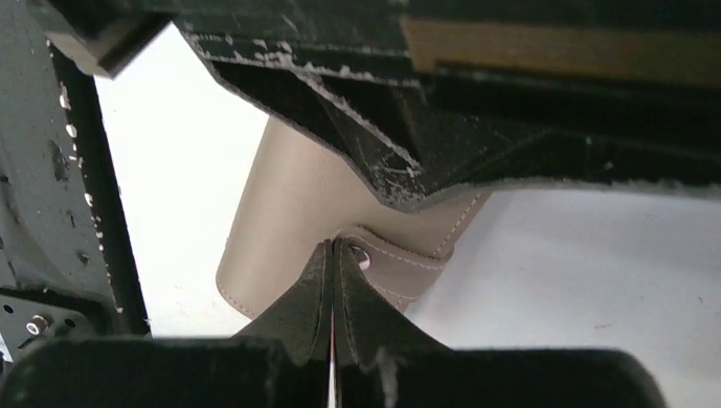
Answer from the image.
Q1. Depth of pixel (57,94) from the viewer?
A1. The depth is 17.6 centimetres.

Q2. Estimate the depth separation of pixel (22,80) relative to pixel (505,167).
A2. I'd say 9.7 centimetres.

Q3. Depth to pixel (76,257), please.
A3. It's 22.0 centimetres away.

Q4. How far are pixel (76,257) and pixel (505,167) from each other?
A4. Close to 22.2 centimetres.

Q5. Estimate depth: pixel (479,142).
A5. 8.2 centimetres.

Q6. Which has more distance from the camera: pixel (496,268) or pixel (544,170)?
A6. It would be pixel (496,268).

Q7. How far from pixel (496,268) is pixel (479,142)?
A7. They're about 10.7 centimetres apart.

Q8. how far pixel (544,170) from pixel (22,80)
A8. The distance is about 20.4 centimetres.

